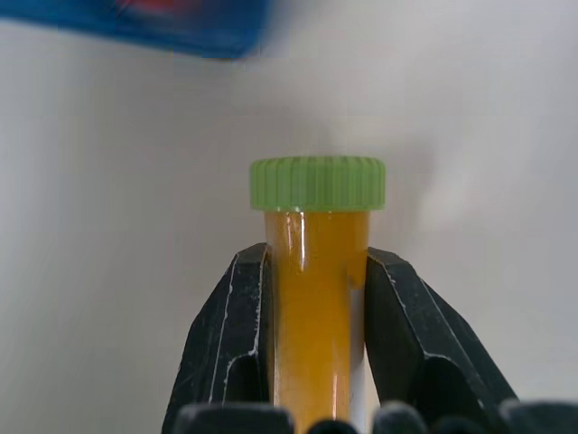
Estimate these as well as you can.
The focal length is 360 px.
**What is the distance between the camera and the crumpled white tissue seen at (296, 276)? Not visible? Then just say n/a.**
n/a

**The yellow-orange tube seen at (317, 299) and point (302, 222): distance? Not visible? Then just say n/a.**
0.7 inches

**What distance is point (313, 258) from the camera at?**
3.2 inches

**Give the 3D distance separating point (347, 268) and point (288, 78).**
2.9 inches

